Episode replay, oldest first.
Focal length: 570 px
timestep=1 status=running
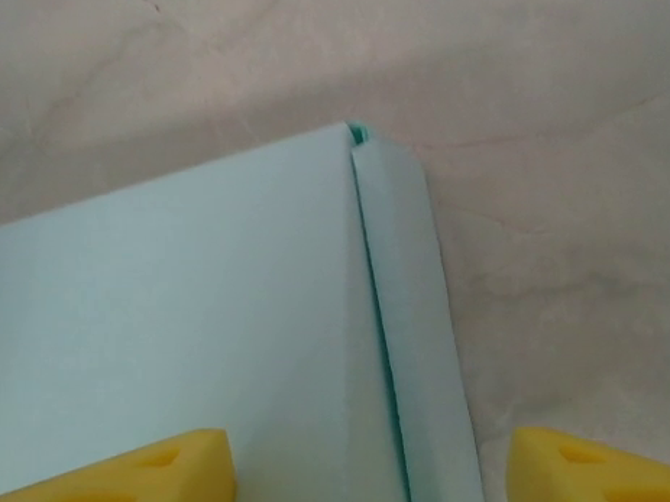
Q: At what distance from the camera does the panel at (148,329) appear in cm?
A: approximately 12.1 cm
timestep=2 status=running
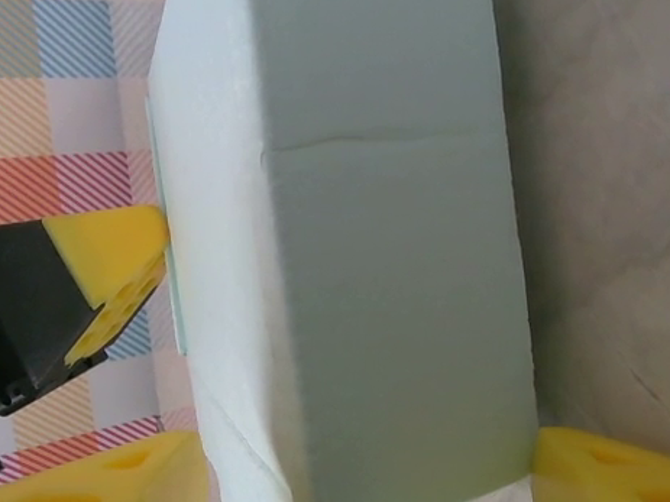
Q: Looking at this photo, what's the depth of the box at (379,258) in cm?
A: approximately 8.2 cm
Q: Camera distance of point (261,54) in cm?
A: approximately 7.6 cm
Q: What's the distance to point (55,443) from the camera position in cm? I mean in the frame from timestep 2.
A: approximately 71.5 cm
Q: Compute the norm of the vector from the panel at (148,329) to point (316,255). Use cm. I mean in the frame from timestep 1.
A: approximately 4.0 cm
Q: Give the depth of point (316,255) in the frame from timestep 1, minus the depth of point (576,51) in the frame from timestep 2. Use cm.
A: 2.2 cm
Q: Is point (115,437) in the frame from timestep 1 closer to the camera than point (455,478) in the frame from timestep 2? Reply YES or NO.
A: NO
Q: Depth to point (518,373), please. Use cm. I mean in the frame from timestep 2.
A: approximately 8.9 cm
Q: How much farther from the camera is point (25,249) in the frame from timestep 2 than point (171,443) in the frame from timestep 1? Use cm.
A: 10.9 cm
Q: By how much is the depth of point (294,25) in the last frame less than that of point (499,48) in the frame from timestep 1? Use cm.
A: 7.1 cm
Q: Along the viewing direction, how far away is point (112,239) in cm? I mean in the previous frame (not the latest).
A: approximately 13.6 cm
